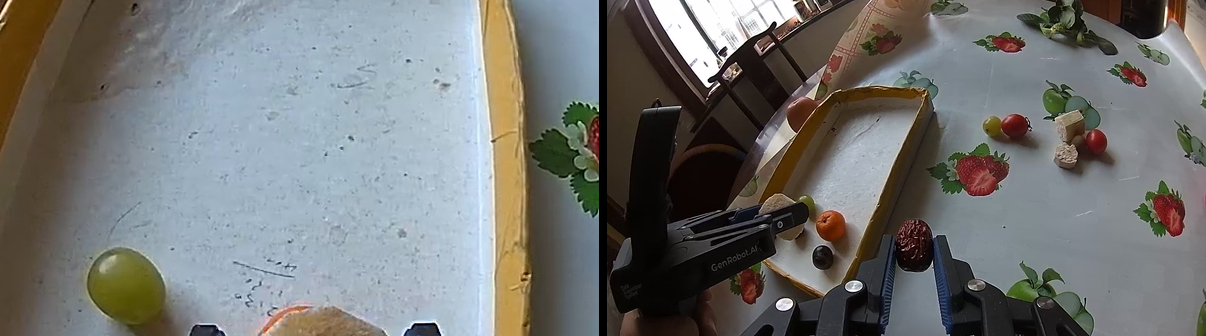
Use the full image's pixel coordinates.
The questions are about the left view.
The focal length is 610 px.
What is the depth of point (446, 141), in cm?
24.4
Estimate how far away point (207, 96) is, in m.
0.247
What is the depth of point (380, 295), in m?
0.213
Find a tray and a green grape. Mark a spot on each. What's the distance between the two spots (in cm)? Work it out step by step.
Tray: pixel (503, 92), depth ≈ 22.5 cm
Green grape: pixel (126, 286), depth ≈ 18.8 cm
Offset across the image ≈ 15.0 cm
Depth offset = 22.5 - 18.8 = 3.7 cm
Total distance = √(offset across the image² + depth offset²) = √(15.0² + 3.7²) = 15.4 cm
